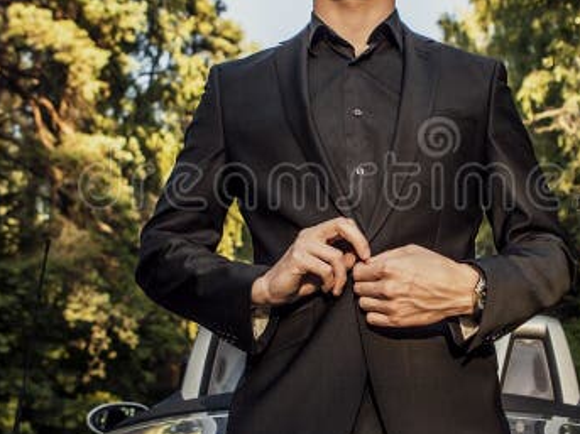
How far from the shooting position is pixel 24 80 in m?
18.1

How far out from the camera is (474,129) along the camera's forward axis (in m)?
1.68

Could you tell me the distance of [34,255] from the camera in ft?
64.0

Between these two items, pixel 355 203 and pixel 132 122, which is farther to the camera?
pixel 132 122

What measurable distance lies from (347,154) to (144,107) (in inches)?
859

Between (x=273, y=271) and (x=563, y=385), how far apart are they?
2.22 metres

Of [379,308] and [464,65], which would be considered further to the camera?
[464,65]

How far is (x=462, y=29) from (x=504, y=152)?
80.5ft

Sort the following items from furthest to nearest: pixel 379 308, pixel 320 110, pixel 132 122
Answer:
pixel 132 122
pixel 320 110
pixel 379 308

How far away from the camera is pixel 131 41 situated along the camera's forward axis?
19.4 m

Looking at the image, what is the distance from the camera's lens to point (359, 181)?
1.61 meters

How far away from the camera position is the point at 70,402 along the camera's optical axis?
21.4 metres

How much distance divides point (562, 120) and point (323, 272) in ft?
44.8

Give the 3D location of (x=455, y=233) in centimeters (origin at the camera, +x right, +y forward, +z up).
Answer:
(27, 164, -3)

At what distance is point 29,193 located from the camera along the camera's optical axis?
59.0ft

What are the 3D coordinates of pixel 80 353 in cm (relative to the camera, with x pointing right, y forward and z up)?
(-475, 2315, -309)

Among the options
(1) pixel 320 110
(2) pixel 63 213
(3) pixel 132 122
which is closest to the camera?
(1) pixel 320 110

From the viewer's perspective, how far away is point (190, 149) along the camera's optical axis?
1.76m

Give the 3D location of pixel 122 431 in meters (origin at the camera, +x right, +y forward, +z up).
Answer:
(-0.39, 2.41, -0.50)

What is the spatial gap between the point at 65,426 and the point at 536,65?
42.4 feet

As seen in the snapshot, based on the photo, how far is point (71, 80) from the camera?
17.7 m

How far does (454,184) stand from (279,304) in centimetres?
36

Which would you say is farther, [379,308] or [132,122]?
[132,122]
